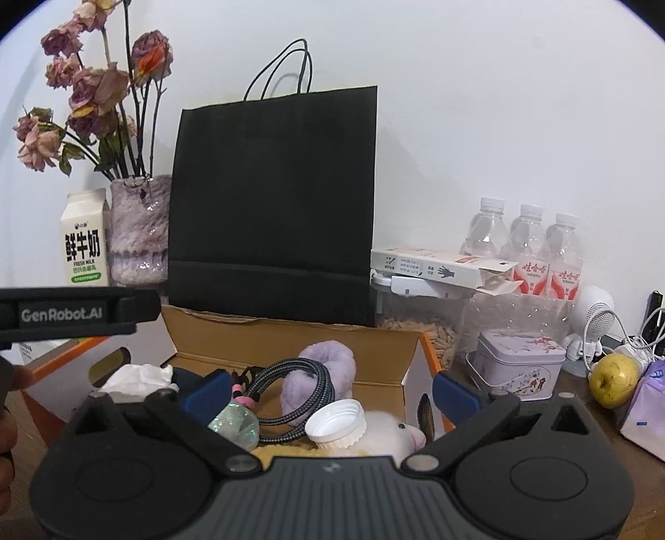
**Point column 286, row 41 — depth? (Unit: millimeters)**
351 millimeters

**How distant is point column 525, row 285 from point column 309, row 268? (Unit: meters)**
0.277 meters

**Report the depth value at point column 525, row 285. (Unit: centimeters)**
34.8 centimeters

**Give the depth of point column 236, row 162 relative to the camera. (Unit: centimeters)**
31.1 centimeters

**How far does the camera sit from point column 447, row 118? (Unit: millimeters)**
355 millimeters

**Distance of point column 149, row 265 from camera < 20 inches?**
yes

